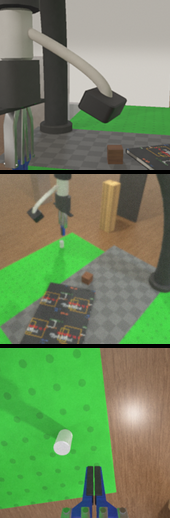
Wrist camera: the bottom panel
Say the depth of the point at [118, 459]. Use cm. No need to be exact.

126

How far is the cap seen at [63, 442] from where the picture was taken? Use cm. No need to be exact.

15

distance the point at [27, 508] and the cap seen at [63, 442]
Use cm. No need to be exact.

169

Estimate how far the point at [17, 487] lies from the point at [112, 384] in the physical scene. Use cm. No need to be exact.

93

For the point at [45, 428] and the point at [27, 508], which is farther from the camera?

point at [27, 508]

What is the range offset of the point at [112, 384] behind the point at [17, 487]? Use cm. No need to be exact.

78

If I'm looking through this camera, how far away is the point at [4, 432]? Use cm. No need to be exact.

18

Taking depth into account, what's the distance between the point at [118, 459] and the point at [45, 428]? Use cm. No need to be exact.

117

